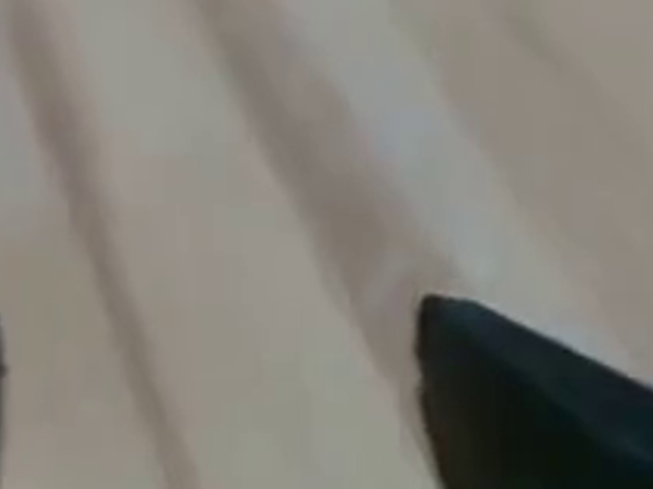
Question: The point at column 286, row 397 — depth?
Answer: about 0.208 m

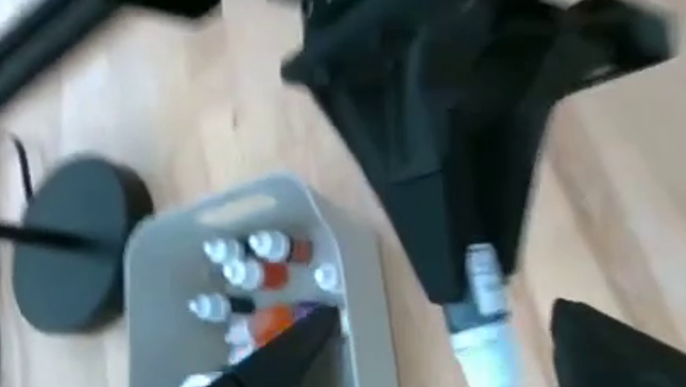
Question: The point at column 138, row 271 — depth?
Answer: about 0.349 m

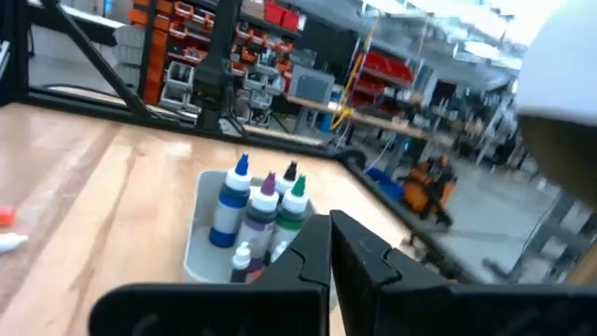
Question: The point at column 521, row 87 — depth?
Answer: about 0.210 m

